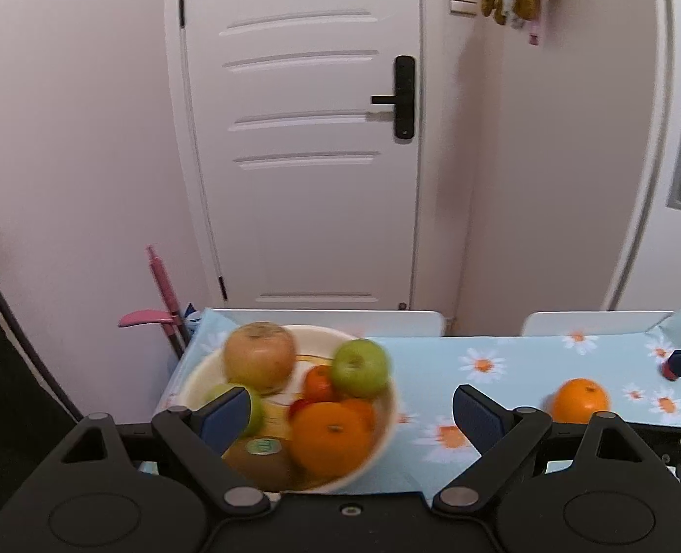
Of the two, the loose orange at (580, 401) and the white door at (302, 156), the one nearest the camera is the loose orange.
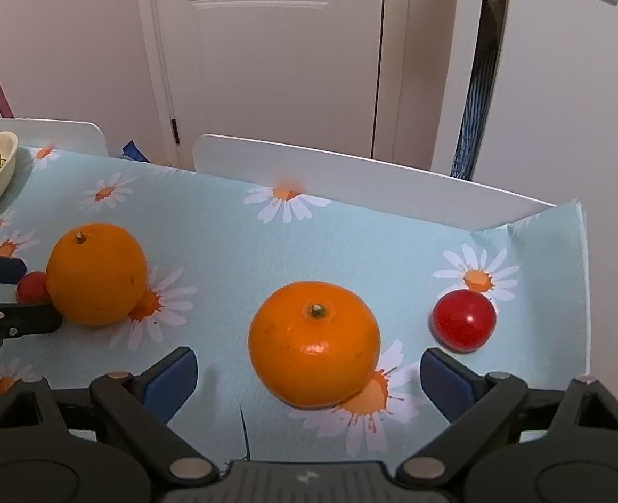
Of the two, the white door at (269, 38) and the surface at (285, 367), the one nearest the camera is the surface at (285, 367).
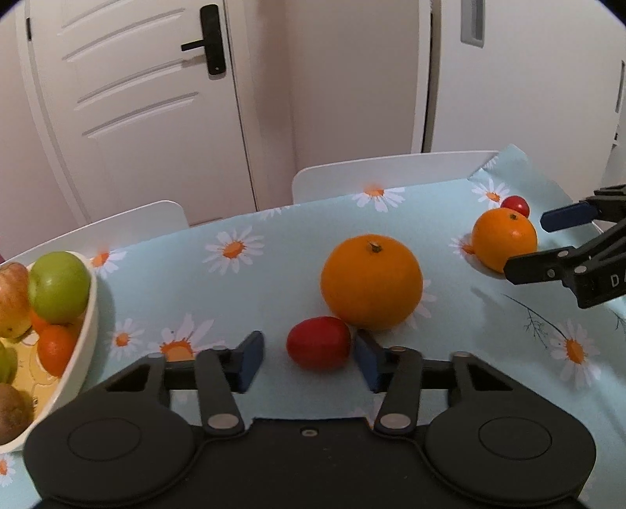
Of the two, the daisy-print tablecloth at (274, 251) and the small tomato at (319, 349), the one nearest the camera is the small tomato.
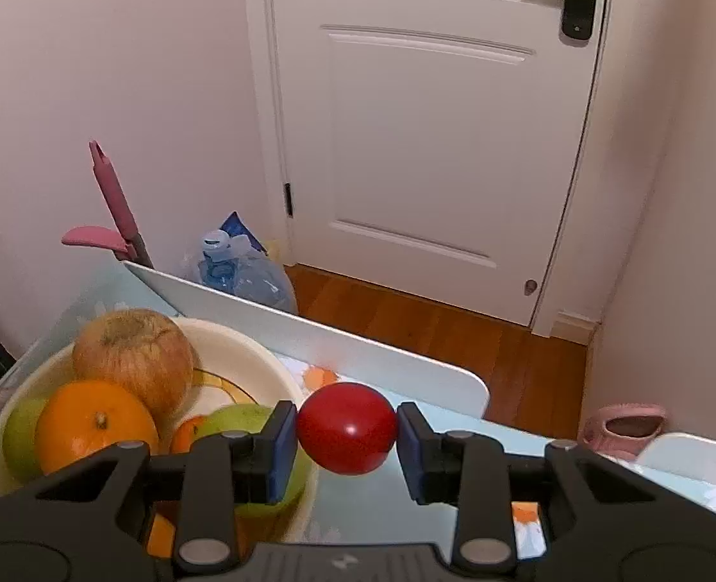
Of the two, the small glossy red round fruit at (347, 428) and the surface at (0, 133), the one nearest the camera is the small glossy red round fruit at (347, 428).
